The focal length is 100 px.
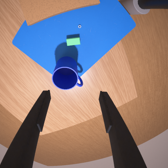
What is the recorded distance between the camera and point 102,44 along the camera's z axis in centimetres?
37.7

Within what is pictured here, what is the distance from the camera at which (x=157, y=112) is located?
6.978 ft

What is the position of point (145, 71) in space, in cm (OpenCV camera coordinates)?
(97.8, -18.9, 143.2)

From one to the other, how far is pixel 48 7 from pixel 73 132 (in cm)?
228.1

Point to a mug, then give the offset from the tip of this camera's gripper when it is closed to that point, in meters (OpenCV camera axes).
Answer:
[66, 74], offset (-0.066, -0.050, 0.330)

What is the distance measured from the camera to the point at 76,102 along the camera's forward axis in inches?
20.83

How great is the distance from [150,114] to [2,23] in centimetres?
286.4

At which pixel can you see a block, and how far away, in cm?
[73,41], 34.0 cm

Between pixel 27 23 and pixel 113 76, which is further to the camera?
pixel 113 76

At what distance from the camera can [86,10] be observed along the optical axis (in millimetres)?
303

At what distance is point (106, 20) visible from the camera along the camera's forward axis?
328 mm

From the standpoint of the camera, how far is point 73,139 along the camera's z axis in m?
2.328

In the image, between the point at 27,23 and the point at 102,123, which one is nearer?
the point at 27,23

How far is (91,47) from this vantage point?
15.02 inches

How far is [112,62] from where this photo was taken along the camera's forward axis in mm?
425

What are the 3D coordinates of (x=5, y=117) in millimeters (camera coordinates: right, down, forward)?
(-1724, 748, 1739)

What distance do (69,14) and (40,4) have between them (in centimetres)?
11.0

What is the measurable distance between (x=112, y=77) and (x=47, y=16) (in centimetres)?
36.8
